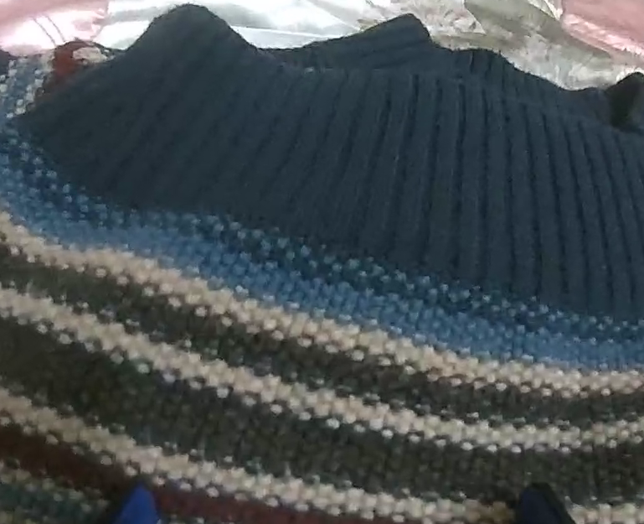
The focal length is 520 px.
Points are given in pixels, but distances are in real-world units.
Query: Length of the straight line joining the spot at pixel (321, 227) and the spot at pixel (444, 364)?
Result: About 4.9 centimeters.
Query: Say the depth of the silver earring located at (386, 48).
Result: Not in view.
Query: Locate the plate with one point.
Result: No plate in view.
Query: dist the spot at pixel (316, 337) to the small knitted sweater located at (333, 344)?
Result: About 0.5 centimeters.
